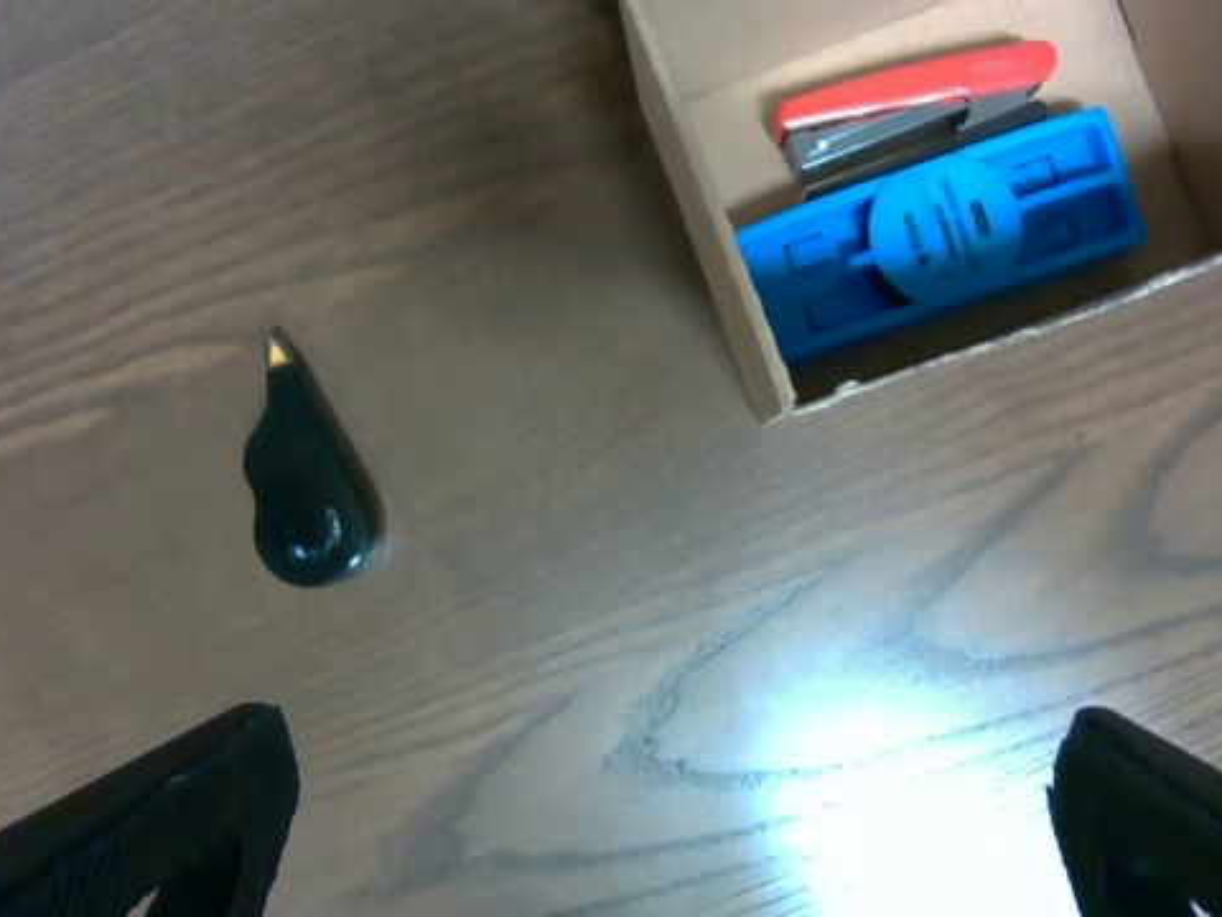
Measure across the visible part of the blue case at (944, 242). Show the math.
Physical span ≈ 5.2 cm
Endpoints: (918, 163), (965, 303)
Span in pixels = √((965 − 918)² + (303 − 163)²) = 148 px
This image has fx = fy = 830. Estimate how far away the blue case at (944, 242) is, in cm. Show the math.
Distance = focal length × physical span ÷ span in pixels = 830 × 5.2 ÷ 148 = 29.2 cm
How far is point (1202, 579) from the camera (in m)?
0.315
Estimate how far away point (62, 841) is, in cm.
6.3
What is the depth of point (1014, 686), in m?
0.318
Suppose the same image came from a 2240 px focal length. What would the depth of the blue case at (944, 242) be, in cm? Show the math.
Distance = focal length × physical span ÷ span in pixels = 2240 × 5.2 ÷ 148 = 78.7 cm
